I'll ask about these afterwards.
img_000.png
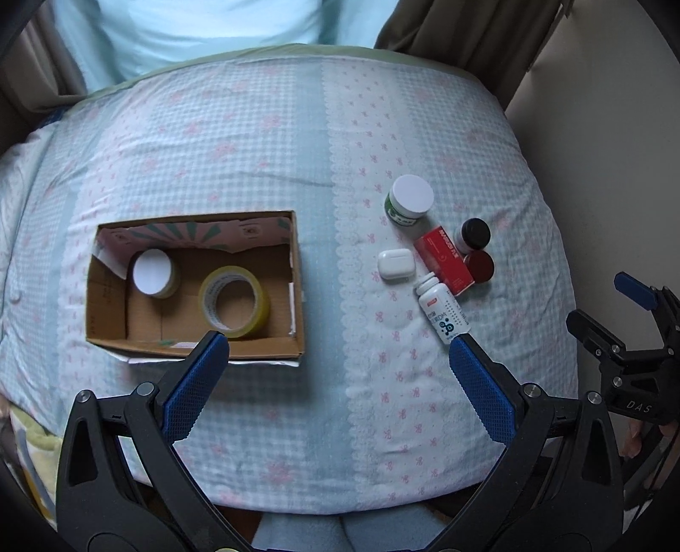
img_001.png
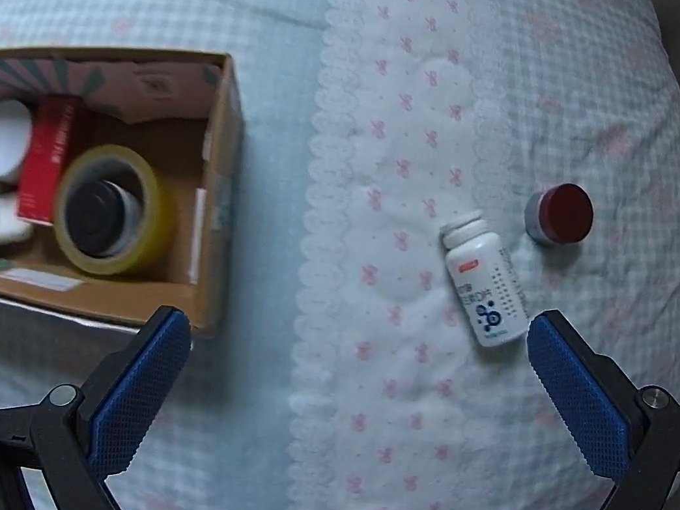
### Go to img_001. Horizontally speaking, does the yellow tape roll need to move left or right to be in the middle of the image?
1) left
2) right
2)

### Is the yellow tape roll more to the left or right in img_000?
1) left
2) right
1)

